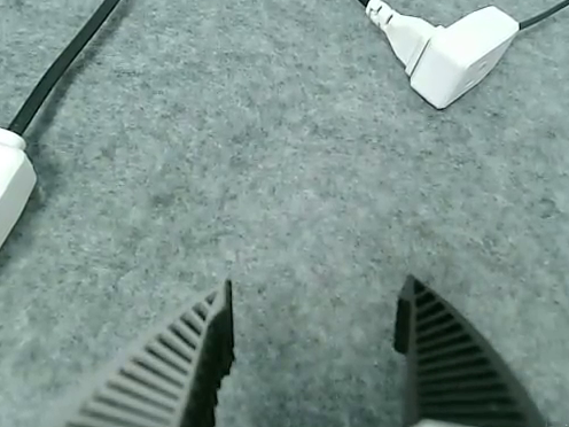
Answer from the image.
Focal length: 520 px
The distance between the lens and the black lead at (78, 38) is 7.2in.
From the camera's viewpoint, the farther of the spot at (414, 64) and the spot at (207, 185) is the spot at (414, 64).
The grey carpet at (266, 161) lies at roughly 7.1in from the camera.
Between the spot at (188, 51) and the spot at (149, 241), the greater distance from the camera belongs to the spot at (188, 51).
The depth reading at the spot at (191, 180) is 6.8in.
